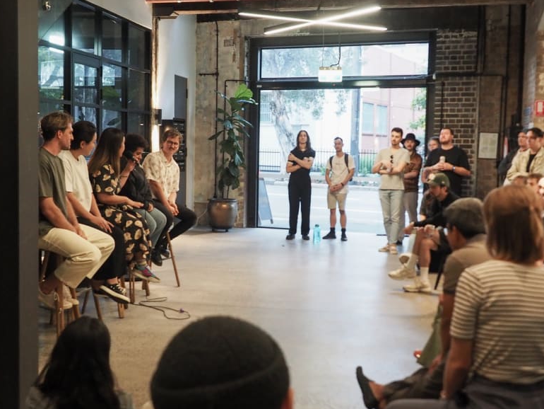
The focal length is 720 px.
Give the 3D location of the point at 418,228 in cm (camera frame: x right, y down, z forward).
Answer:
(144, 24, 706)

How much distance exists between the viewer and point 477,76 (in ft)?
36.2

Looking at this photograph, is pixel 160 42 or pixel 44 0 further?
pixel 160 42

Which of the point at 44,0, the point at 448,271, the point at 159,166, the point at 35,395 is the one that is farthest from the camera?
the point at 159,166

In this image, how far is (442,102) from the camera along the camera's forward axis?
36.8ft

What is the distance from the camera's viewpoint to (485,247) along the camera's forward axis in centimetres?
276

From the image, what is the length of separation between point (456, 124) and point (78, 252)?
26.3 ft

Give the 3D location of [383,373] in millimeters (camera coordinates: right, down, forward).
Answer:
(678, 1027, 4382)

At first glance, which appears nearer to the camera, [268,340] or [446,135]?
[268,340]

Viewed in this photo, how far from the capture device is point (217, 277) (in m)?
7.39

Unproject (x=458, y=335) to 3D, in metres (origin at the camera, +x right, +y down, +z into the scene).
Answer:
(0.60, 0.42, 2.30)

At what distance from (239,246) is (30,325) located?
6.56m

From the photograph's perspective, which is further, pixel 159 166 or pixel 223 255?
pixel 223 255

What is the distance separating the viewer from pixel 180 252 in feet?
29.8

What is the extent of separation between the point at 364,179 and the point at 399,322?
26.4 ft

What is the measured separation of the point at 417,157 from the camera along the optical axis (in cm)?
983

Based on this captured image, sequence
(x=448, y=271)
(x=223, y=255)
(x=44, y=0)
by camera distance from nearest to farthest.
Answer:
(x=448, y=271), (x=44, y=0), (x=223, y=255)

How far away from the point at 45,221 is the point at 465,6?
7858 millimetres

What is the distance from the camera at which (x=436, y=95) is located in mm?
11260

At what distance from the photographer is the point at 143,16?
10250 millimetres

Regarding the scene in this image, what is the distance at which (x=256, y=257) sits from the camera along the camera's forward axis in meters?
8.82

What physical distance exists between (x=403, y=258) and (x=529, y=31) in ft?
14.6

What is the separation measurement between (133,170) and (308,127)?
269 inches
